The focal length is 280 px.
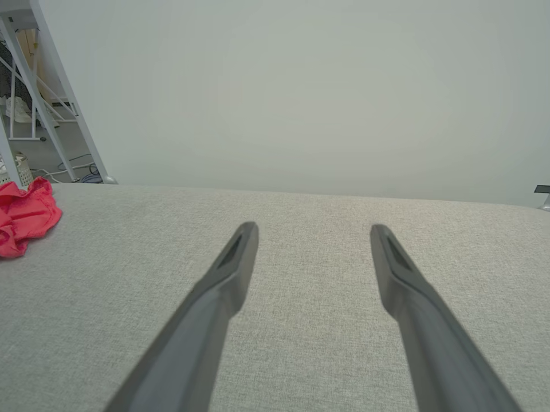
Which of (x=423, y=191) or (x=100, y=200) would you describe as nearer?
(x=100, y=200)

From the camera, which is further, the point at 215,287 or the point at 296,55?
the point at 296,55

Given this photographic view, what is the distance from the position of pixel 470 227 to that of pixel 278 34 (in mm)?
491

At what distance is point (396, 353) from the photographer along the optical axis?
0.22 metres

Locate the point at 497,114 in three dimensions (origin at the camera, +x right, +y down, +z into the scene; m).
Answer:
(0.454, -0.187, 0.520)

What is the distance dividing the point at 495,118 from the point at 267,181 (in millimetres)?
534

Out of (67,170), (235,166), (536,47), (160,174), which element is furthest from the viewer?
(67,170)

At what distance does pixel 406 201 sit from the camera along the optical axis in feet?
1.44

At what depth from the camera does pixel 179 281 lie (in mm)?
313

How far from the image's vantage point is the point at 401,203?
433mm

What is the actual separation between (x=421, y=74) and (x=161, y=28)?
0.54 metres

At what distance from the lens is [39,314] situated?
0.965 ft

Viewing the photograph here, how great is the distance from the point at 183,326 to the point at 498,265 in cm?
36.4

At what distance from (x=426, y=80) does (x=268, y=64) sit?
1.056 feet

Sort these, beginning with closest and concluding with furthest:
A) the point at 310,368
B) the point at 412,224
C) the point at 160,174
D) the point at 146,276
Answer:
the point at 310,368, the point at 146,276, the point at 412,224, the point at 160,174

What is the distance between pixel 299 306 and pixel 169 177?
2.170ft

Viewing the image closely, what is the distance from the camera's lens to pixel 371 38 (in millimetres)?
507

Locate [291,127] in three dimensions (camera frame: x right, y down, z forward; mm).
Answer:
(38, -182, 647)

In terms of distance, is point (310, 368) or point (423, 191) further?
point (423, 191)

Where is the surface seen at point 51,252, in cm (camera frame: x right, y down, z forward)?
(-28.3, 6.0, 37.6)

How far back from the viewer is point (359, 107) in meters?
0.58

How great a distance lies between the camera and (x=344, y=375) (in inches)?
8.46

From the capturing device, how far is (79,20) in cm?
63.6
